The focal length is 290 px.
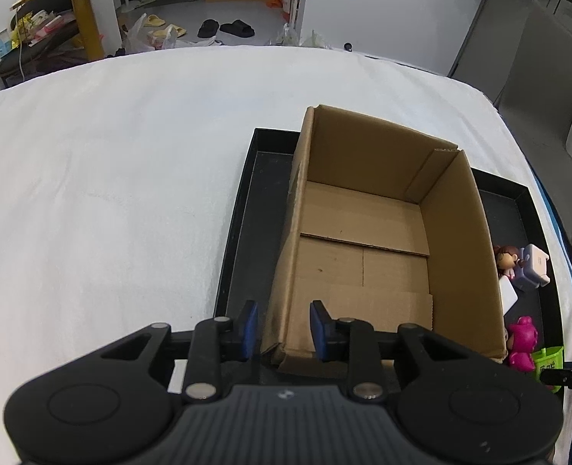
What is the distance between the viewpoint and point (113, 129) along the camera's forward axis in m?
0.360

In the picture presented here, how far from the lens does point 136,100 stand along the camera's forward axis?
1.300 feet

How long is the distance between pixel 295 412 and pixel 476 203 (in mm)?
233

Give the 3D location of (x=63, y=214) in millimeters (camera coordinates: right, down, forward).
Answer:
(-279, -24, 280)

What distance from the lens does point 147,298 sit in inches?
9.65

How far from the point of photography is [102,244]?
26.7 cm

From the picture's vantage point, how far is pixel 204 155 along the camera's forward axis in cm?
33.9

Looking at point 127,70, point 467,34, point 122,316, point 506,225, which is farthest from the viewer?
point 467,34

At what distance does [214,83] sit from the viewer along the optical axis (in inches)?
16.71

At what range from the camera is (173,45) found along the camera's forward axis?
42.83 inches

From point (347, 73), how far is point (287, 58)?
0.119 meters

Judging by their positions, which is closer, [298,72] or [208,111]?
[208,111]

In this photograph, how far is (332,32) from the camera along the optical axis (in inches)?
48.68

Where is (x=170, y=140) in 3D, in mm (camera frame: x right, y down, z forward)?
(-154, -123, 350)

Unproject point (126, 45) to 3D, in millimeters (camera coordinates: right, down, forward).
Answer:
(-824, -975, 1089)

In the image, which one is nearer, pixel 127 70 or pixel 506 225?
pixel 506 225

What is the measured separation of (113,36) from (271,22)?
1059mm

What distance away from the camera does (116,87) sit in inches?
16.47

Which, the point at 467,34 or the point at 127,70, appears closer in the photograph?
the point at 127,70

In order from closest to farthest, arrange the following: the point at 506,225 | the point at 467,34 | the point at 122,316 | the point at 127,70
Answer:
the point at 122,316 < the point at 506,225 < the point at 127,70 < the point at 467,34

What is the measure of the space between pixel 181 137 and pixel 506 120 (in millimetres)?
782

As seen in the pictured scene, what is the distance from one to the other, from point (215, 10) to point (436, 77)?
2010mm

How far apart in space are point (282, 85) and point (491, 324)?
0.437m
